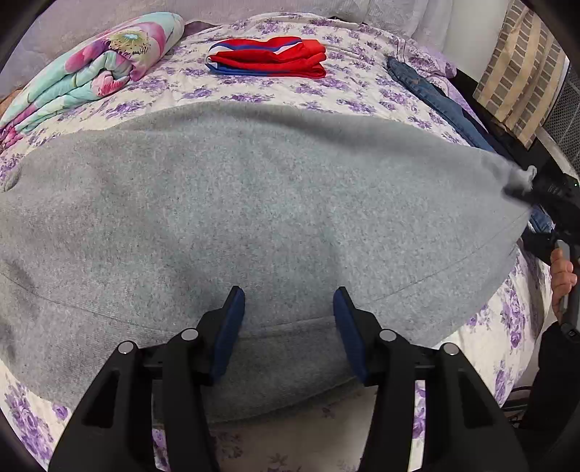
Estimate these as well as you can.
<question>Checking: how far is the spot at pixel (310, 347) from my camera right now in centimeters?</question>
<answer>Approximately 10.2 cm.</answer>
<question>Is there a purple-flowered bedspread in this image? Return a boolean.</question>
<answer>True</answer>
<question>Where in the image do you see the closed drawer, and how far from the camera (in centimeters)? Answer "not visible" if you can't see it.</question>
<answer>not visible</answer>
